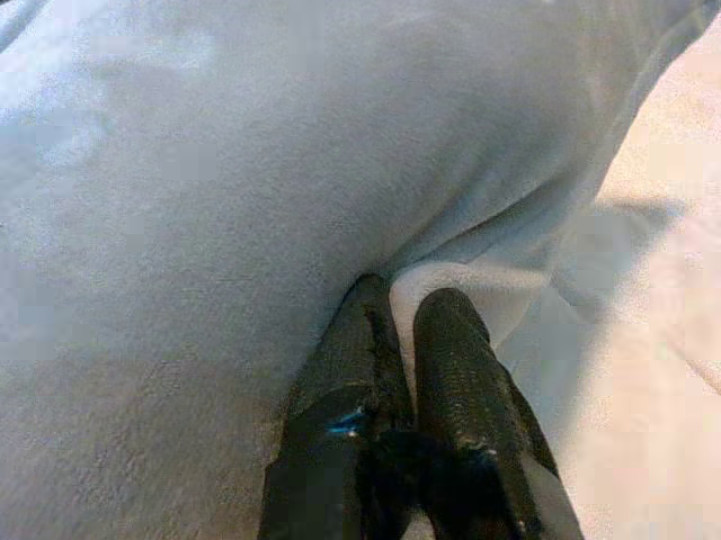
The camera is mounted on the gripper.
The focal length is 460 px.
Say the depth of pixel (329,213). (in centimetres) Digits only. 8.5
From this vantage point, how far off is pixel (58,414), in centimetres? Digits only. 6.4
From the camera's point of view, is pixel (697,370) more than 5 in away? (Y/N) Y
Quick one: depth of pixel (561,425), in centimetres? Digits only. 25.5
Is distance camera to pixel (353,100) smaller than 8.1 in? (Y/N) Y
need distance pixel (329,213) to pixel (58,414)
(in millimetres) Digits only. 52
